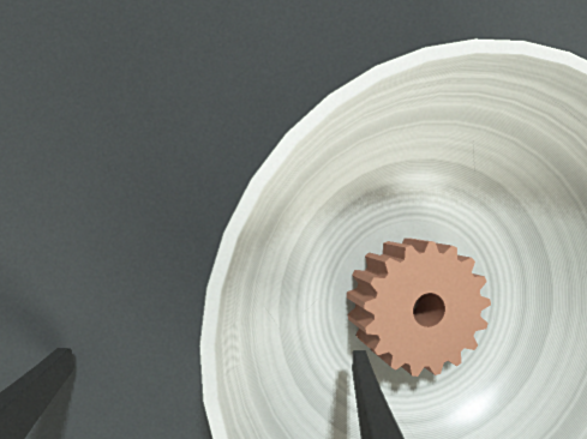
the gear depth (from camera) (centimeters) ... 16.1
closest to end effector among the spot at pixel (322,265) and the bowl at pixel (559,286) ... spot at pixel (322,265)
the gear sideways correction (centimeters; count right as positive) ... +7.0
